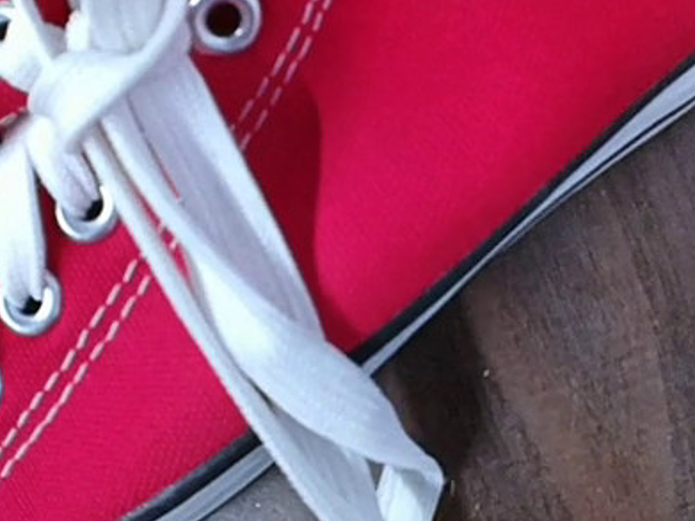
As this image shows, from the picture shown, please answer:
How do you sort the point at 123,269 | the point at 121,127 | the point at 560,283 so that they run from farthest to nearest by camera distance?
1. the point at 560,283
2. the point at 123,269
3. the point at 121,127

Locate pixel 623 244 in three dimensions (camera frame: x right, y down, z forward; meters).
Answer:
(0.049, -0.003, 0.099)

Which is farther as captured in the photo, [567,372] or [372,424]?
[567,372]

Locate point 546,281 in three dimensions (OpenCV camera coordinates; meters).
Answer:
(0.034, 0.004, 0.100)

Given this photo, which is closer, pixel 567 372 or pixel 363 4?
pixel 363 4

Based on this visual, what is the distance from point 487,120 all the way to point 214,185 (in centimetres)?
3.3

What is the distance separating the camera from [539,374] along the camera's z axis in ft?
0.32

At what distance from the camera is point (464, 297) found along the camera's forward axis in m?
0.10

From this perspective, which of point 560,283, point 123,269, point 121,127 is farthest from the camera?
point 560,283

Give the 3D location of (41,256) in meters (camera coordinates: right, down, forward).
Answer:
(-0.042, -0.001, 0.076)

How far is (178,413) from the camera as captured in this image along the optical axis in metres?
0.07

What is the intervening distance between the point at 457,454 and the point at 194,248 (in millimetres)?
60

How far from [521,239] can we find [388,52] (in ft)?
0.15

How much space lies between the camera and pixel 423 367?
101mm

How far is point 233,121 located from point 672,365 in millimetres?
83

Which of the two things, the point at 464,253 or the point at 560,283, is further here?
the point at 560,283

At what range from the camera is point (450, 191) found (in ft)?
0.23

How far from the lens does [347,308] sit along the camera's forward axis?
0.07 metres

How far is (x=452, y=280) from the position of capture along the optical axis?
0.253ft

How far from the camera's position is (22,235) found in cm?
7.4

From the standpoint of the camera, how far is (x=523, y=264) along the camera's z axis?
10.1 cm

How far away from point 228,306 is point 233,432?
21mm

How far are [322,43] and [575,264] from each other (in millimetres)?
57
